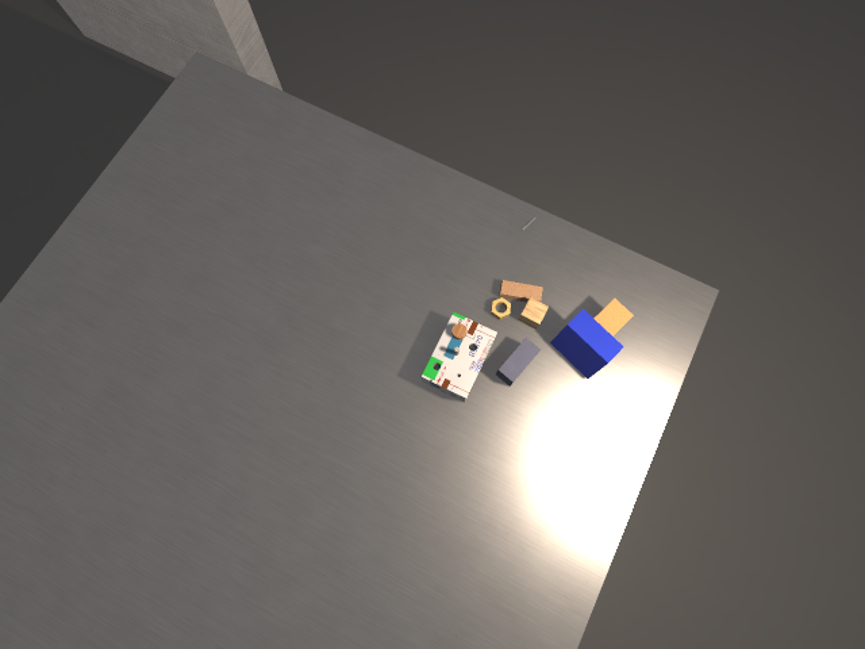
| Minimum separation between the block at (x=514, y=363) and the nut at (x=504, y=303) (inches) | 2.1 in |
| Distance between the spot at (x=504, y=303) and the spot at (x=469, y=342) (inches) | 4.2 in |
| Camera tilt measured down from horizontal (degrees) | 74 deg |
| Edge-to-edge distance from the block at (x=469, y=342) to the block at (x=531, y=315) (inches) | 2.1 in |
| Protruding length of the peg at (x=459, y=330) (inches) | 0.5 in |
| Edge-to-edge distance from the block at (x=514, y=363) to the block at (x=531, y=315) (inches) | 1.3 in |
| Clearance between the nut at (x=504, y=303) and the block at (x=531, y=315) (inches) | 0.7 in |
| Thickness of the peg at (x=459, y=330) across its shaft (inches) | 1.0 in |
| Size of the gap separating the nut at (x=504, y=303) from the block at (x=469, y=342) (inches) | 1.4 in |
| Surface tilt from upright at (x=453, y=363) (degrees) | 90 deg |
